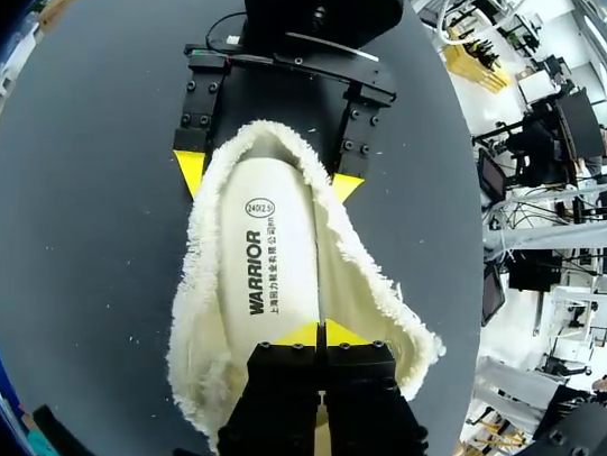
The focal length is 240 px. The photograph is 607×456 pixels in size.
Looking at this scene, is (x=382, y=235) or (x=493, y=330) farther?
(x=493, y=330)

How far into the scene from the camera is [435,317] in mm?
196

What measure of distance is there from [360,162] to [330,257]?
0.220 ft

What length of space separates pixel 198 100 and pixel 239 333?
0.136m

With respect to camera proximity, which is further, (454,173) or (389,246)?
(454,173)

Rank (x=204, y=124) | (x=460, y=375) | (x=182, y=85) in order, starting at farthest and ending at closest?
1. (x=460, y=375)
2. (x=182, y=85)
3. (x=204, y=124)

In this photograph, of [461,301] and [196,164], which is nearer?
[196,164]

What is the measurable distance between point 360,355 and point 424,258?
0.156 metres

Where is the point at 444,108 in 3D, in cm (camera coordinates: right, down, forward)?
(16.8, -14.8, 22.4)

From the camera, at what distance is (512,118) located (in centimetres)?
169.1

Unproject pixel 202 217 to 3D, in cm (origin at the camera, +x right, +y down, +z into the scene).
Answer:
(-4.8, -0.5, 10.6)

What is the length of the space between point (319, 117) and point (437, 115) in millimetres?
149

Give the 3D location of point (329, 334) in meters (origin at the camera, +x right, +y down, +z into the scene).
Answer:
(0.010, 0.044, 0.091)

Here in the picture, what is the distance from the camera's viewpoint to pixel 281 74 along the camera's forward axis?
0.173m

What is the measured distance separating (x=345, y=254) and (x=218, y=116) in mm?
138

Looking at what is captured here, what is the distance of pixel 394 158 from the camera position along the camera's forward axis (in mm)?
194

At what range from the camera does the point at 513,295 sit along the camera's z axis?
143.7 cm

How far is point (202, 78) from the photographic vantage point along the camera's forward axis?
111 millimetres

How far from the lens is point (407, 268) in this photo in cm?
19.0

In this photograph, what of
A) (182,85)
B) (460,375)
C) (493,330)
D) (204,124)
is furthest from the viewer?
(493,330)

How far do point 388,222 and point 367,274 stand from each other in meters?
0.104

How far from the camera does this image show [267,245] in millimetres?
130

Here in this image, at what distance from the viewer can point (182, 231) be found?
0.147 m
